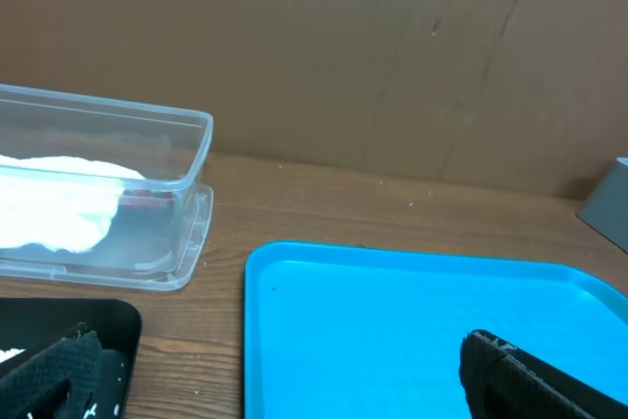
Q: Compared with the jaws, is the white napkin at (6, 211) on the left or the right?
A: left
Q: What forward distance along the gripper's pointing direction separates the fingertips from the white napkin at (6, 211) in cm? Digits only.
A: 19.8
